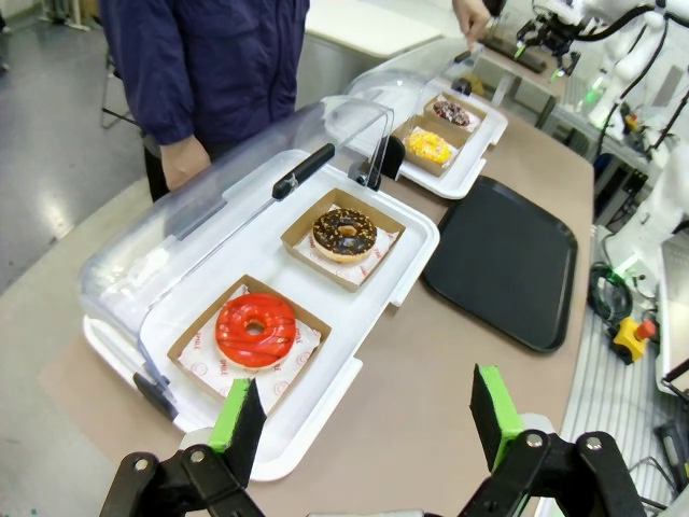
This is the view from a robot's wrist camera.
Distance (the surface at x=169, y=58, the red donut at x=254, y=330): 40.2 cm.
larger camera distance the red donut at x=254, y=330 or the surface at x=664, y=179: The surface at x=664, y=179.
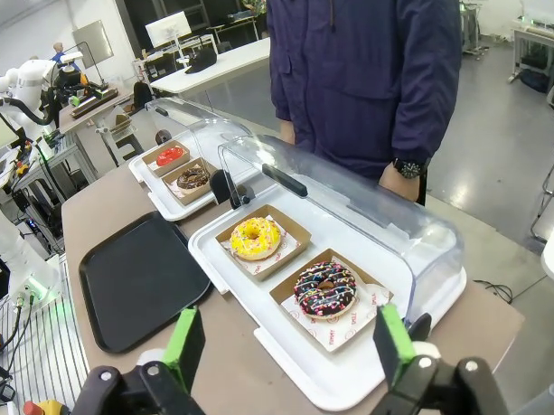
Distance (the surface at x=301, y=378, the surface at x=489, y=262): 121.1 cm.
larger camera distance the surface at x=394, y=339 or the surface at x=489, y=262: The surface at x=489, y=262.
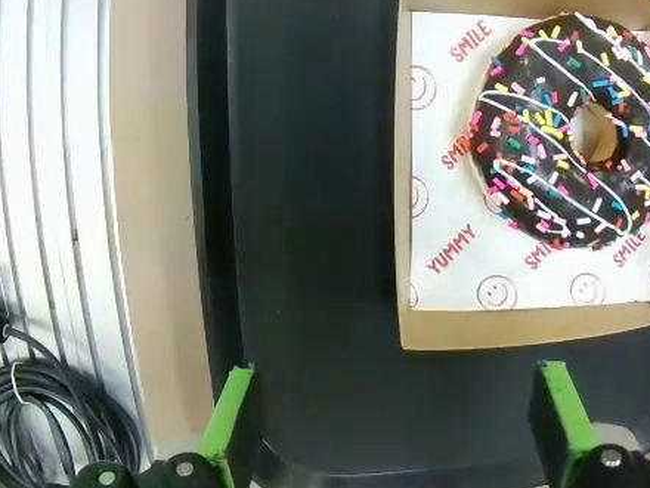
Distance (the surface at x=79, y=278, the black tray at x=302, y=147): 25.6 cm.
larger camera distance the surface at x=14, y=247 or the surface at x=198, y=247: The surface at x=14, y=247.
